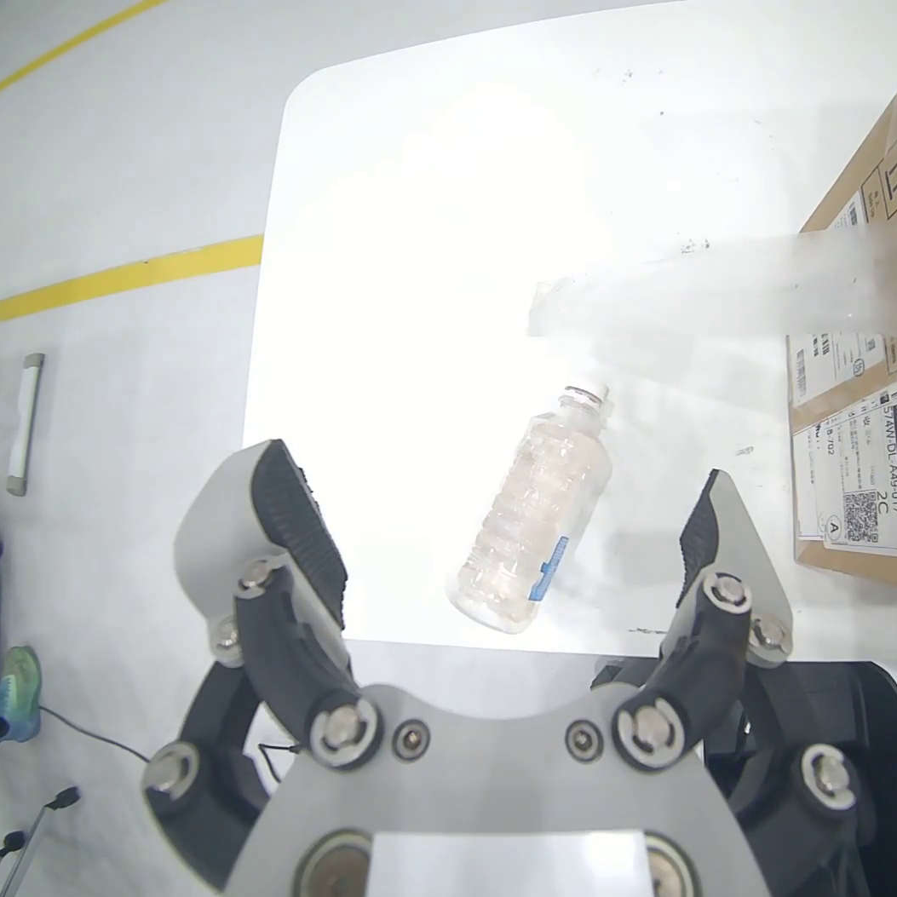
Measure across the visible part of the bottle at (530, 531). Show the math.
Real size ≈ 17.1 cm
Edges: (487, 625), (600, 385)
Size in the image = √((600 - 487)² + (625 - 385)²) = 265 px
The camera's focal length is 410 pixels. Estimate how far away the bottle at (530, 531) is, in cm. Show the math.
Depth = focal length · real size / size in the image = 410 · 17.1 / 265 = 26.5 cm
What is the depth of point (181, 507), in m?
1.077
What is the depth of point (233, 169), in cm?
121.7
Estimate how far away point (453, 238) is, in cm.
36.7
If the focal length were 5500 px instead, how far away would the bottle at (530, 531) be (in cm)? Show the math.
Depth = focal length · real size / size in the image = 5500 · 17.1 / 265 = 354.9 cm
